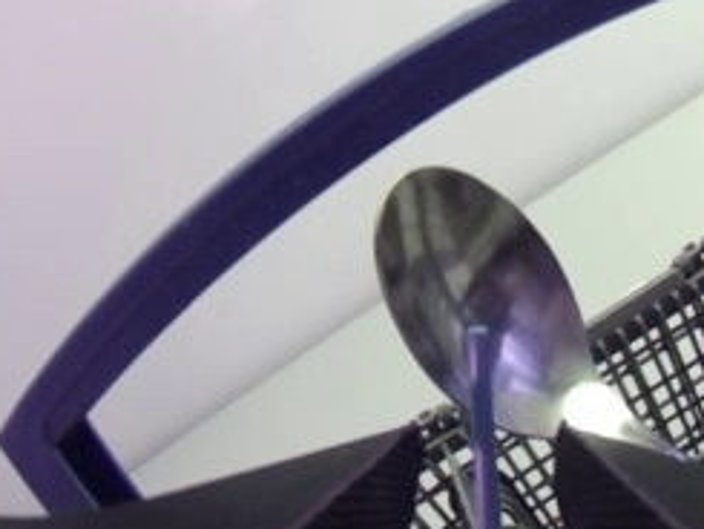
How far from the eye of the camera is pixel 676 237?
423mm

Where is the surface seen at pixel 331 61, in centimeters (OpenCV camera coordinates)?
(-2.4, -19.6, 61.5)

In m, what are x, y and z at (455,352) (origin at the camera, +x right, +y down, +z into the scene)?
(0.019, 0.016, 0.117)

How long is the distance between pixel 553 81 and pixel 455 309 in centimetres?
59.3

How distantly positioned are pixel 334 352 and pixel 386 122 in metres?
0.530

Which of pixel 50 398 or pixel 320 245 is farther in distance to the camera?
pixel 320 245

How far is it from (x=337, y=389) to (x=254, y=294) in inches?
6.45

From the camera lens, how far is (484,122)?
646 millimetres

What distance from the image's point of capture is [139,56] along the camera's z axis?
0.590m

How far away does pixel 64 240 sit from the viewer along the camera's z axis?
0.619 meters

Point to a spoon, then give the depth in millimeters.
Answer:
(478, 303), 121 millimeters

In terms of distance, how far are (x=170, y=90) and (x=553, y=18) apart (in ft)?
1.865

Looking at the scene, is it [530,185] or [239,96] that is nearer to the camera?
[239,96]

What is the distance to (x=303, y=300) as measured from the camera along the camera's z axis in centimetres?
66.4

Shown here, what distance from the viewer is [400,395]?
46.9 cm

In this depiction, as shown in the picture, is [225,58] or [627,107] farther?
[627,107]

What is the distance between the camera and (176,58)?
0.595 metres

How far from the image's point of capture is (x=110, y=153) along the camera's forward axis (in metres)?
0.607
